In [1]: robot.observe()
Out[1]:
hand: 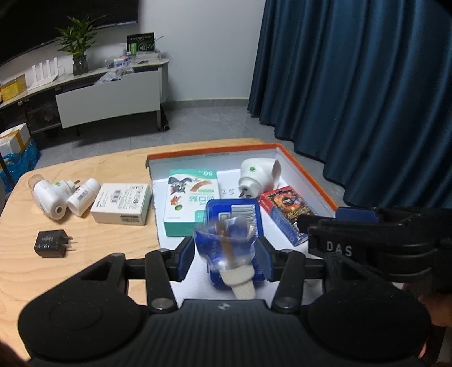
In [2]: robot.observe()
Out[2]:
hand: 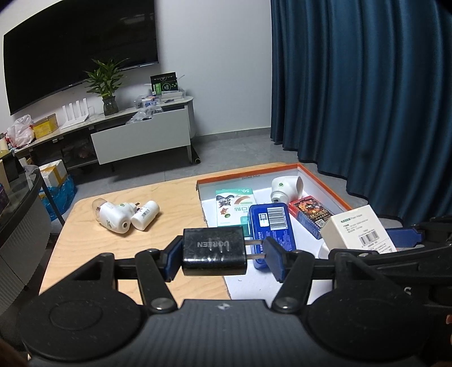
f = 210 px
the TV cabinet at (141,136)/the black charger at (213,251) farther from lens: The TV cabinet
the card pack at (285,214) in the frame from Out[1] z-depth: 0.276 metres
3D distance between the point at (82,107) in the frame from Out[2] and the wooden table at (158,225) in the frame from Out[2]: 1.466 metres
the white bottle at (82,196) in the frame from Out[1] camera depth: 0.252 metres
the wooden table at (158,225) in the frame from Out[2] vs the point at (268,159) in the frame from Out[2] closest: The wooden table at (158,225) in the frame from Out[2]
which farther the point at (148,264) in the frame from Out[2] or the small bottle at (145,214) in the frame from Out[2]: The small bottle at (145,214) in the frame from Out[2]
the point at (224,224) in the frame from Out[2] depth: 0.322 metres
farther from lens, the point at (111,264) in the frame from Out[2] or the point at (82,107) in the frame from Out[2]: The point at (82,107) in the frame from Out[2]
